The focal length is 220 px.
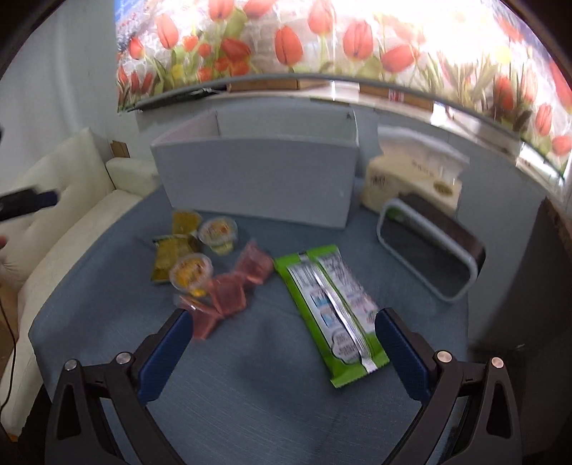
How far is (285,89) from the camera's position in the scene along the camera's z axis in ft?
1.520

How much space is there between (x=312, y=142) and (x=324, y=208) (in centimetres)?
8.8

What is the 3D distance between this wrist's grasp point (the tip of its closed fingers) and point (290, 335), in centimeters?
8.0

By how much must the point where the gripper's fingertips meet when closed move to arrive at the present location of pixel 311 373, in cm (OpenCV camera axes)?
(2.5, 7.3, 3.8)

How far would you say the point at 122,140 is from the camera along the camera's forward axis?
863 millimetres

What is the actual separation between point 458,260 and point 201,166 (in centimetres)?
32.4

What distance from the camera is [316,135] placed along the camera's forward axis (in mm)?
381

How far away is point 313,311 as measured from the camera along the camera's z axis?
7.59 inches

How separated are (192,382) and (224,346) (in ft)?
0.159

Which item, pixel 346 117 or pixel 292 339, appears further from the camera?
pixel 346 117

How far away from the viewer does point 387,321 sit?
9.3 centimetres

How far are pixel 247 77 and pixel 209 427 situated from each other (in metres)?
0.602

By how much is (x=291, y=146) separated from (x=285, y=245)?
12.0 centimetres

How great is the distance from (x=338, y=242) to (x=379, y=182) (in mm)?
104

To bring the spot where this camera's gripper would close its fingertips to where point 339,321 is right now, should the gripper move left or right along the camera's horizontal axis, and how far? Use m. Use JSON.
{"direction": "right", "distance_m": 0.050}

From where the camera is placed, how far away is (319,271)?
22.5 centimetres

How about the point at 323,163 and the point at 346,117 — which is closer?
the point at 323,163

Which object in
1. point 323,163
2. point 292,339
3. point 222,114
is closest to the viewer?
point 292,339

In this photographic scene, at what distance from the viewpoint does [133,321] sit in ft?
0.660

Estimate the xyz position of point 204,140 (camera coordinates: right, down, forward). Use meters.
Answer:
(-0.095, -0.131, 0.236)

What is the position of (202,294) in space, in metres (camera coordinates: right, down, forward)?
(-0.078, 0.046, 0.203)

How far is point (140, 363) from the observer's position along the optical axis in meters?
0.061

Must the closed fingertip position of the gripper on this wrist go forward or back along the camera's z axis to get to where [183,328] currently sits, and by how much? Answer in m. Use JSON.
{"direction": "back", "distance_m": 0.033}

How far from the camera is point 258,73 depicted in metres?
0.380

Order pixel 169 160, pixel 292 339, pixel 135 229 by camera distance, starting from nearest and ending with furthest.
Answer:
pixel 292 339 < pixel 169 160 < pixel 135 229

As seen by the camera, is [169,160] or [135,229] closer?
[169,160]

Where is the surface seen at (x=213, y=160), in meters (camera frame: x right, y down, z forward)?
(-0.086, -0.110, 0.255)
